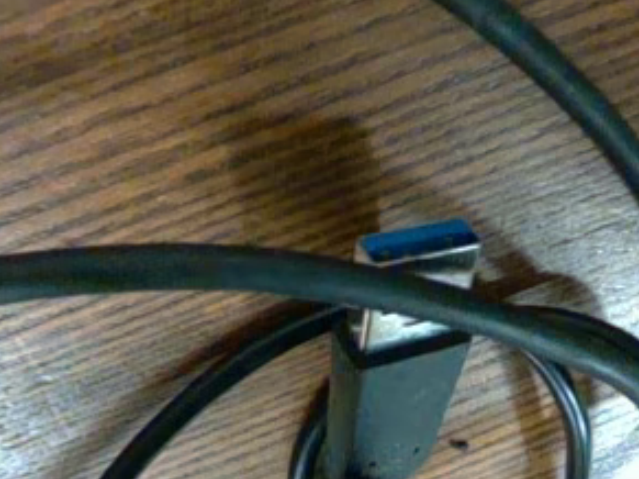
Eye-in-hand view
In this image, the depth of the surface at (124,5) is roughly 6.8 cm.
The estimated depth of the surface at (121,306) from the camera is 8.2 cm.
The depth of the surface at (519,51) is 7.5 cm.
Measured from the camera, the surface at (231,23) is 7.0 cm away.
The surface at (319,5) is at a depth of 7.1 cm.
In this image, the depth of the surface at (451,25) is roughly 7.4 cm.
